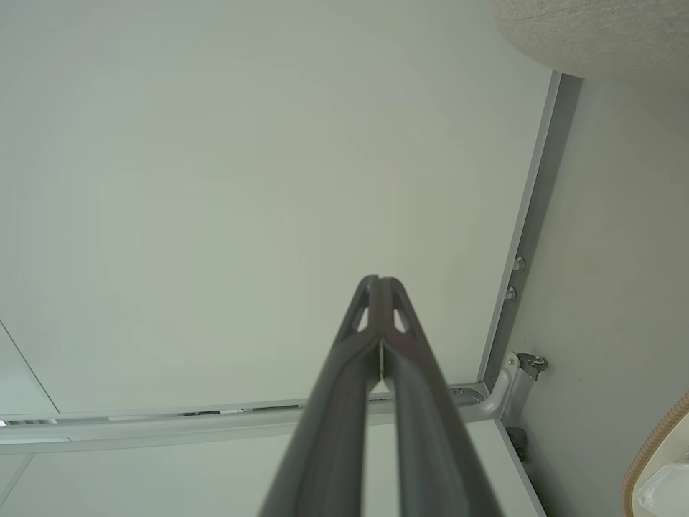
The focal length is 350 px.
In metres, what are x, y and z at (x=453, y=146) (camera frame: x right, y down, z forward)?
(0.214, -0.221, 0.699)

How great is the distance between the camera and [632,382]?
0.555 meters

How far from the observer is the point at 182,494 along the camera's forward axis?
30.66 inches

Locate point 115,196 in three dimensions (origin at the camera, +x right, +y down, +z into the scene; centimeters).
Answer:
(-42.7, -11.5, 69.5)

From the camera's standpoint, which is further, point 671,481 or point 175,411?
point 175,411

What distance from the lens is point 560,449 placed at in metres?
0.752

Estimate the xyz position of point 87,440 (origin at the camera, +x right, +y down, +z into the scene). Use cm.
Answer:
(-65.6, 46.3, 89.5)

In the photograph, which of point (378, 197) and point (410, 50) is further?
point (378, 197)

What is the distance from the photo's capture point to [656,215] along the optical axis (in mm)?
514

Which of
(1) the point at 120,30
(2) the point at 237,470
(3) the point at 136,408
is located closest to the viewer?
(1) the point at 120,30

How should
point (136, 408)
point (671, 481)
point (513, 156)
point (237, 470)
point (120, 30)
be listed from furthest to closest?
point (136, 408)
point (237, 470)
point (513, 156)
point (120, 30)
point (671, 481)

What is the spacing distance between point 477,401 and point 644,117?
0.825 metres

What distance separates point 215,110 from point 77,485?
884 millimetres

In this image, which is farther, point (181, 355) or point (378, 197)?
point (181, 355)

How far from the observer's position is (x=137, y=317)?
827 millimetres

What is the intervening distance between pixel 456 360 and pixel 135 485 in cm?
86.6

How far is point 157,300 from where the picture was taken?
81.1cm

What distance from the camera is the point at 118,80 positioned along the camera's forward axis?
610mm

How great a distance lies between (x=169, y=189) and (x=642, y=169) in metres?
0.826

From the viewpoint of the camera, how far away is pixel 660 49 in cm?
19.6

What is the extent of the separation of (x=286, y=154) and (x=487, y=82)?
391 millimetres

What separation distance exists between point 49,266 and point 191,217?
1.029 ft

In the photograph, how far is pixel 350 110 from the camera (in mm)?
662
